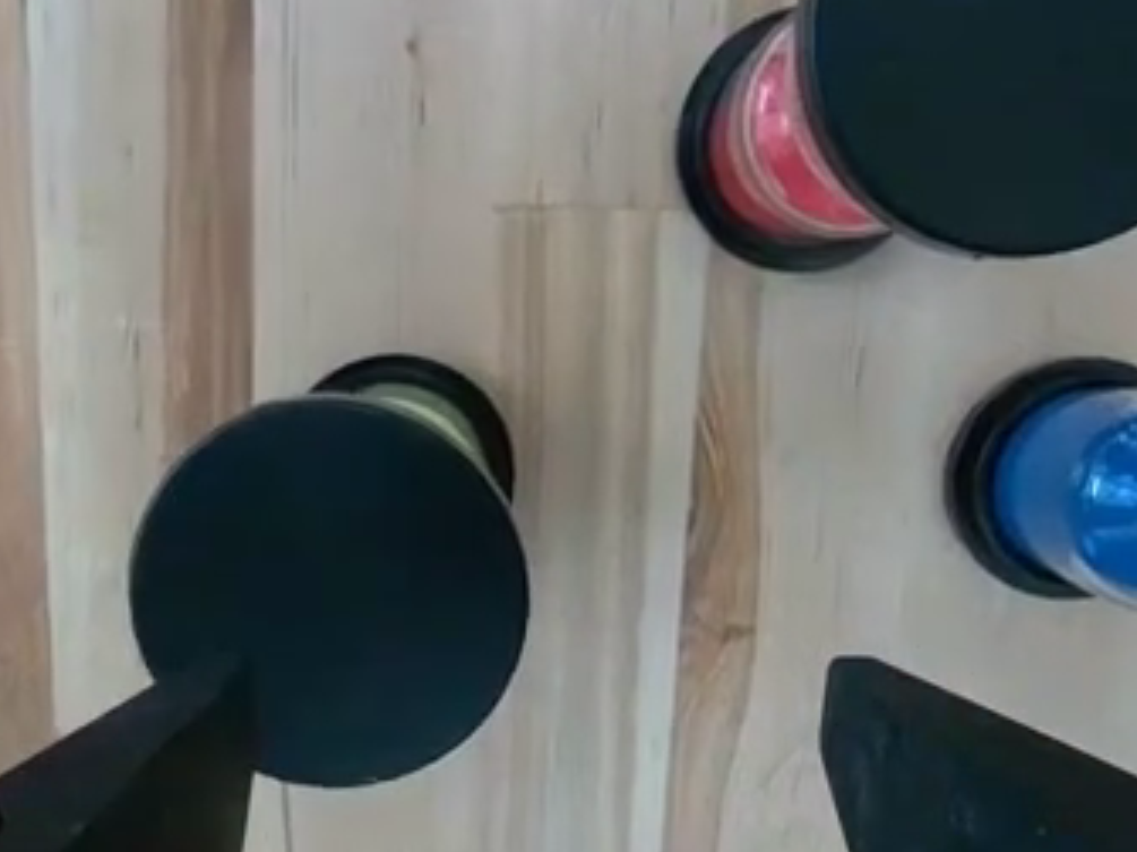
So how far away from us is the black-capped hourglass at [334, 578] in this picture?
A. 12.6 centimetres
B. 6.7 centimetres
A.
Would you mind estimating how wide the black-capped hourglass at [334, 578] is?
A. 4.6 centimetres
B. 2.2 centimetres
A.
